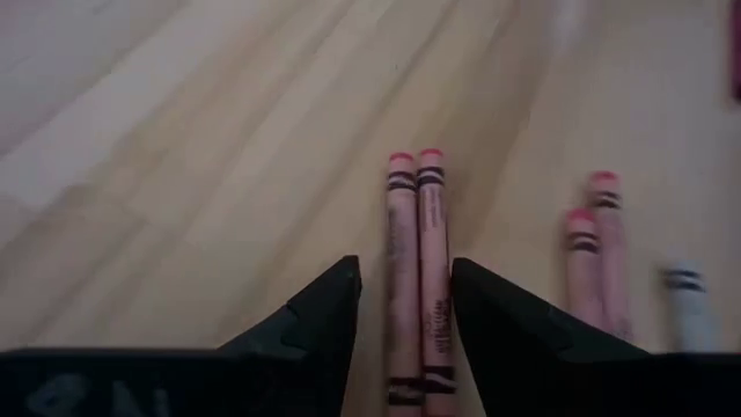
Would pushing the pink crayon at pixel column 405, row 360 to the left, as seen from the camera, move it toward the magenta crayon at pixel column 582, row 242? No
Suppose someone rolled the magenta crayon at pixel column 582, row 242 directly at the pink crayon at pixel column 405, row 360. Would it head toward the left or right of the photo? Left
